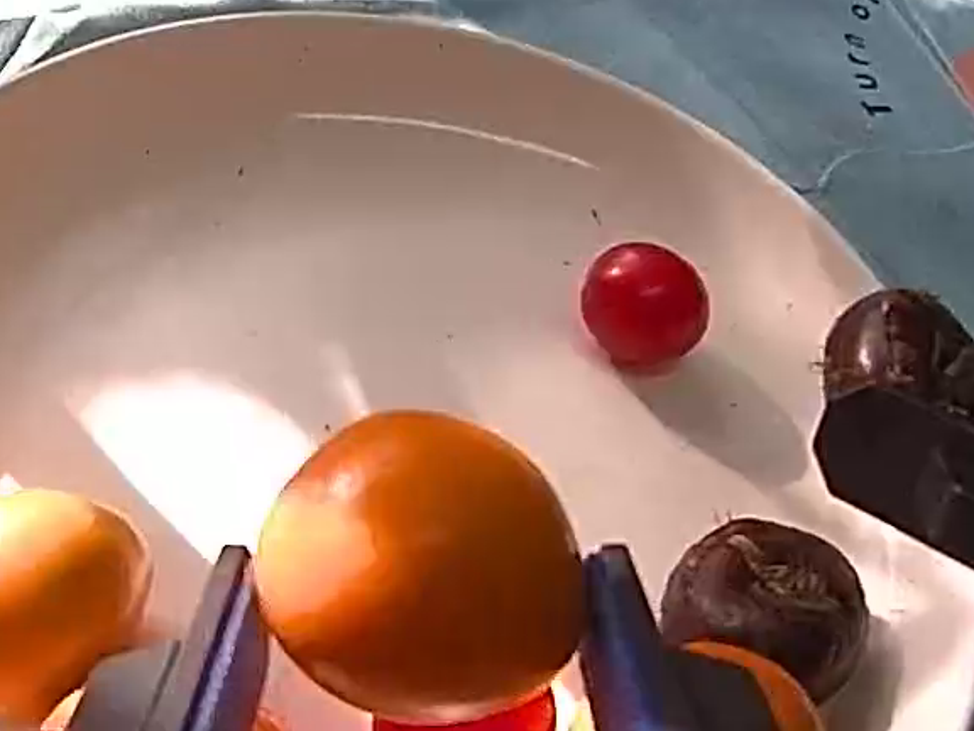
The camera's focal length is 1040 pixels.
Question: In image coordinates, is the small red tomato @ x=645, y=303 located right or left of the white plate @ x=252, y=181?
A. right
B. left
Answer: A

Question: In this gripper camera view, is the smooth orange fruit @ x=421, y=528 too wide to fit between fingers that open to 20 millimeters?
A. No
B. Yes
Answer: B

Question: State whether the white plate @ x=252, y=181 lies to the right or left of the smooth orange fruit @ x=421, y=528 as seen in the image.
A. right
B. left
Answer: B

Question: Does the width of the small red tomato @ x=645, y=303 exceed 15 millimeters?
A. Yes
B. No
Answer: A

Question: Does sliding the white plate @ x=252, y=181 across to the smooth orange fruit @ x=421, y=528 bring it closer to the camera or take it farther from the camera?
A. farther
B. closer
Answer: B

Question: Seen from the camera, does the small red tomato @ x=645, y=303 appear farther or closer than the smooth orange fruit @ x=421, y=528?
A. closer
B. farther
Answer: B

